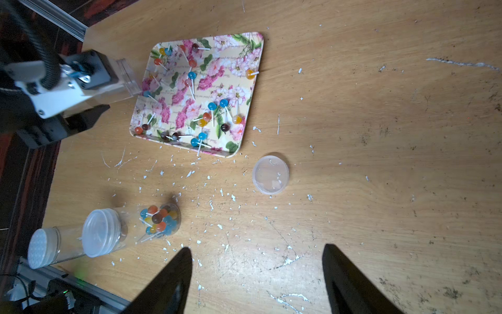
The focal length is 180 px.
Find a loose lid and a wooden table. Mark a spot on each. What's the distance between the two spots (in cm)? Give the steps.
Loose lid: at (271, 174), depth ~ 26.8 cm
Wooden table: at (380, 136), depth ~ 22.3 cm
Gap across the image ~ 14.4 cm
Depth gap = 26.8 - 22.3 = 4.5 cm
Straight-line distance = sqrt(gap across the image**2 + depth gap**2) = sqrt(14.4**2 + 4.5**2) = 15.1 cm
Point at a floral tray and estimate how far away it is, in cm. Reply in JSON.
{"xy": [230, 89], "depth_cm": 32.4}
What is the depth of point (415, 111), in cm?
21.3
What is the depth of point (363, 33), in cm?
25.1
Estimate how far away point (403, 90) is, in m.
0.221
